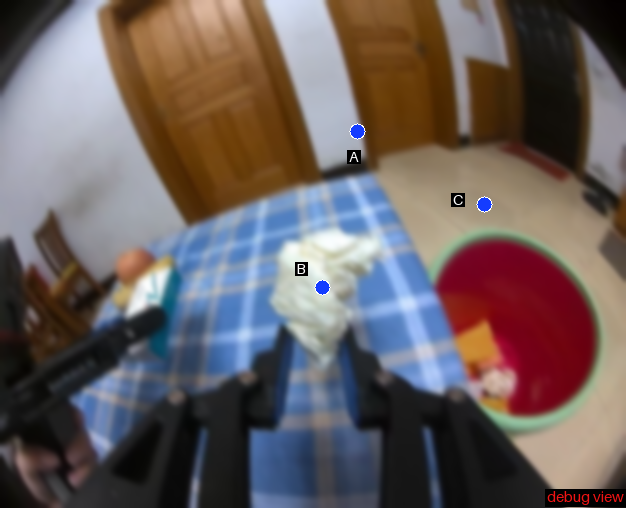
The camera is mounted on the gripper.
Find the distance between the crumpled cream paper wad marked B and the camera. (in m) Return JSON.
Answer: {"answer_m": 0.11}
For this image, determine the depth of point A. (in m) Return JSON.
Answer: {"answer_m": 1.42}
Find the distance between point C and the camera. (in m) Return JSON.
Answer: {"answer_m": 1.10}
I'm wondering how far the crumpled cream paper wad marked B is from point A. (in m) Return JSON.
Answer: {"answer_m": 1.65}
